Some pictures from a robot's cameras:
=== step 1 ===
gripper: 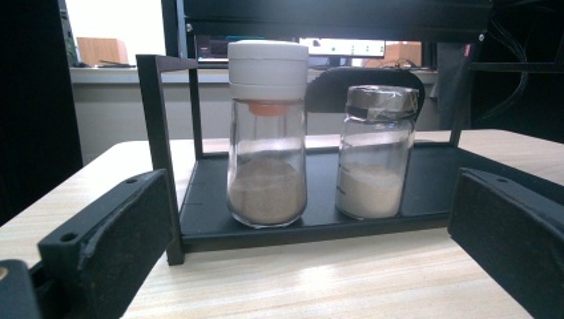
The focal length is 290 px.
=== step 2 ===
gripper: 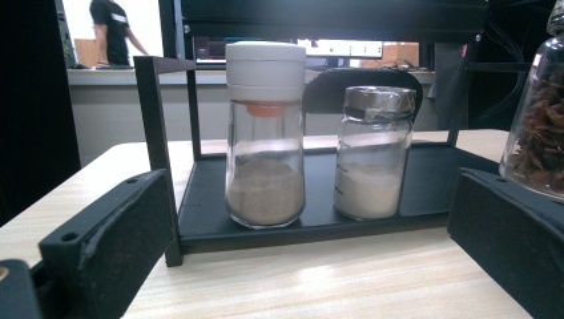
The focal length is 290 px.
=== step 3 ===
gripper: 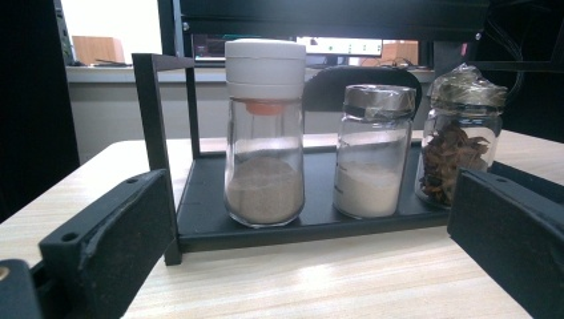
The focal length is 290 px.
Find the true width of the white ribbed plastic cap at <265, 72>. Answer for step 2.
About 4.2 cm, judging by the image.
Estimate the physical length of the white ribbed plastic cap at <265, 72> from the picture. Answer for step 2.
It's about 5.9 cm long.
